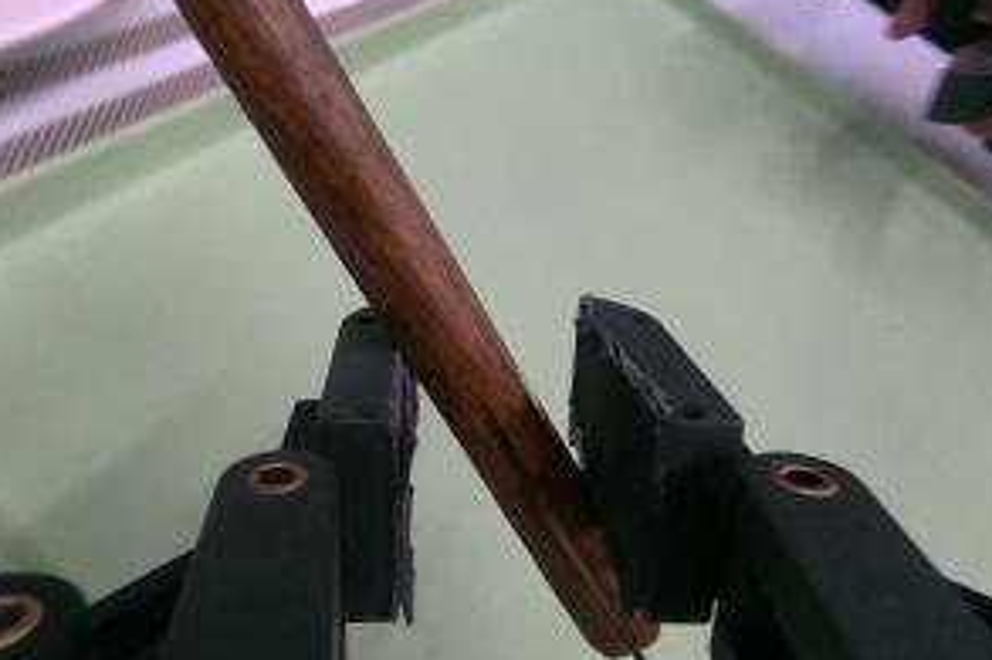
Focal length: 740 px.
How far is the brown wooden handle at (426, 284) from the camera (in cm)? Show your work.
Physical size: about 1.0 cm
Endpoints: (380, 315), (454, 267)
Size in the image = sqrt((454 - 380)^2 + (315 - 267)^2) = 88 px
Depth = focal length * physical size / size in the image = 740 * 1.0 / 88 = 8.4 cm
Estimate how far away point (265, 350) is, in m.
0.171
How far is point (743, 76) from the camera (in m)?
0.352
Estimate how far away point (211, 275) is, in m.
0.177
